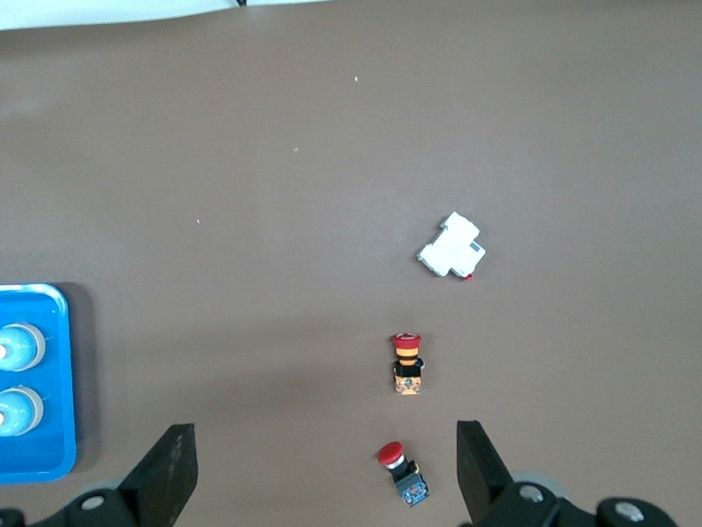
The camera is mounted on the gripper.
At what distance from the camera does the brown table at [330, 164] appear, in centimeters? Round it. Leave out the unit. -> 61
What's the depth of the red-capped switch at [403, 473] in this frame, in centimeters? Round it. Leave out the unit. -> 59
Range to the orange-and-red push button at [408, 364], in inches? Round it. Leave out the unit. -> 23
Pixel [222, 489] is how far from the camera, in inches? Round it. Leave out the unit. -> 24
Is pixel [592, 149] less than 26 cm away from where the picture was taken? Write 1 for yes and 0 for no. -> 0
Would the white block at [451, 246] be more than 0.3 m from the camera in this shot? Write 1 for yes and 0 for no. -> 1
